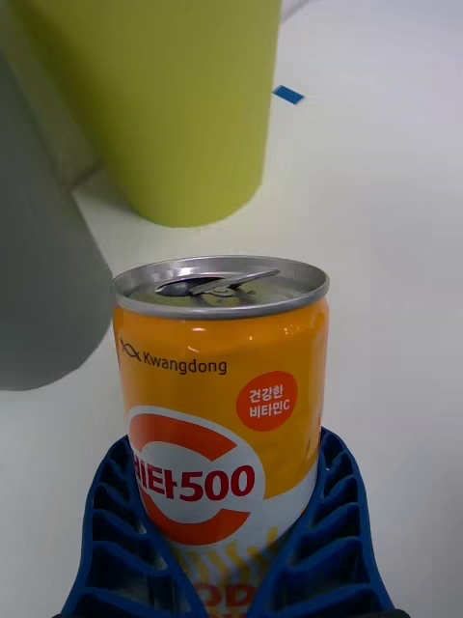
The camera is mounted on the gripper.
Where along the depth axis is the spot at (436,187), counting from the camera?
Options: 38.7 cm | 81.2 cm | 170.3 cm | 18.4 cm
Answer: 38.7 cm
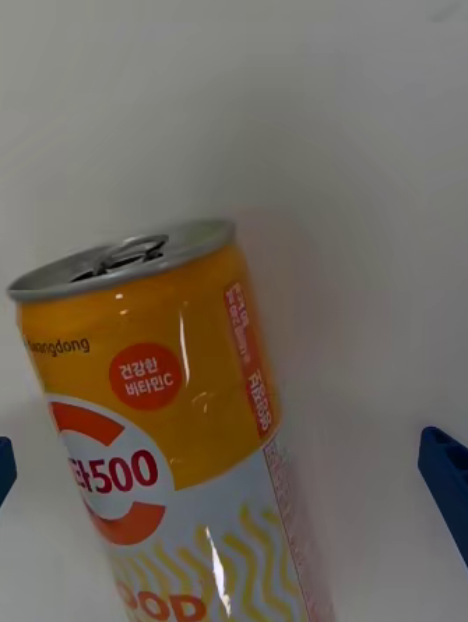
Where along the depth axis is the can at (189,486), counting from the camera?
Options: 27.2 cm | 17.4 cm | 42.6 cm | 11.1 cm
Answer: 11.1 cm
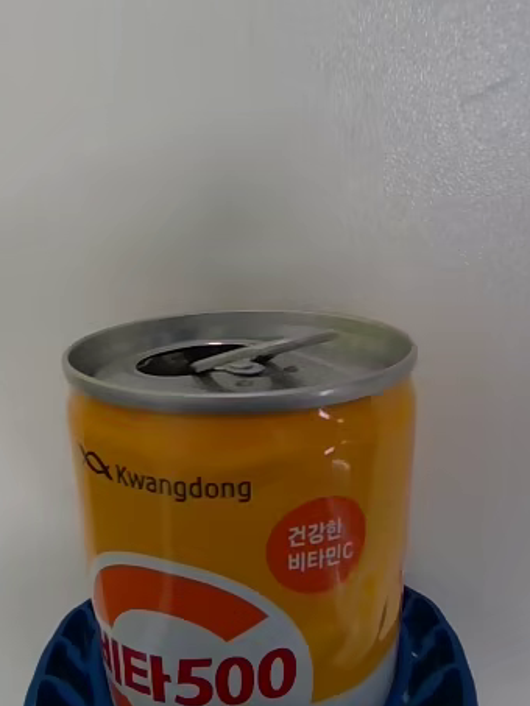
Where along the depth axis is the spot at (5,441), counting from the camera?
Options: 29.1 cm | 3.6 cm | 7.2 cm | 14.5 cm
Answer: 14.5 cm
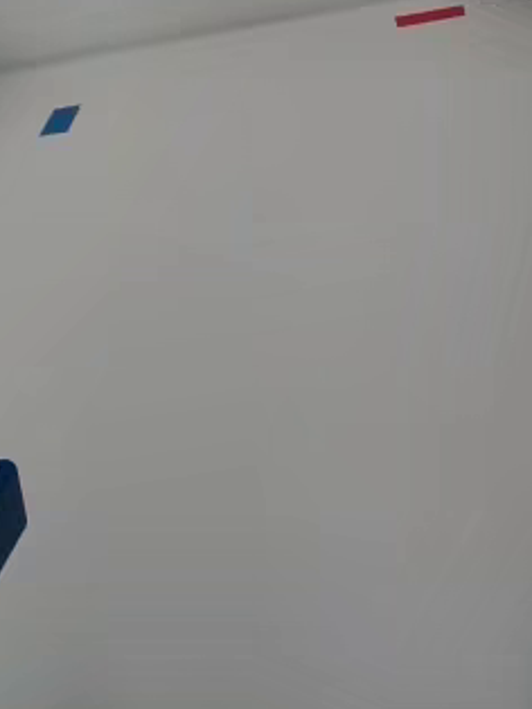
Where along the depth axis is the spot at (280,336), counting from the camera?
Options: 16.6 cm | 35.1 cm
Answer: 35.1 cm
